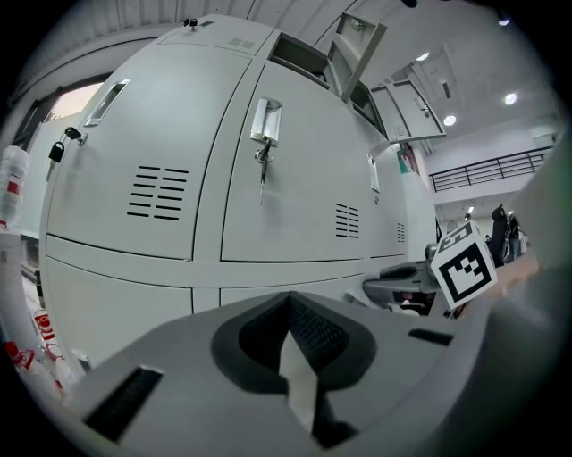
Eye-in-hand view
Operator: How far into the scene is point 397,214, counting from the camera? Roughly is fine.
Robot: 0.36 m
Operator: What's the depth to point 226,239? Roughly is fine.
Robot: 0.15 m
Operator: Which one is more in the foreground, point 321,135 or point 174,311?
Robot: point 174,311
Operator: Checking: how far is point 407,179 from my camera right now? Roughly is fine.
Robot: 0.42 m
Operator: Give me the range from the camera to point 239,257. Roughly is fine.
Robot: 0.15 m
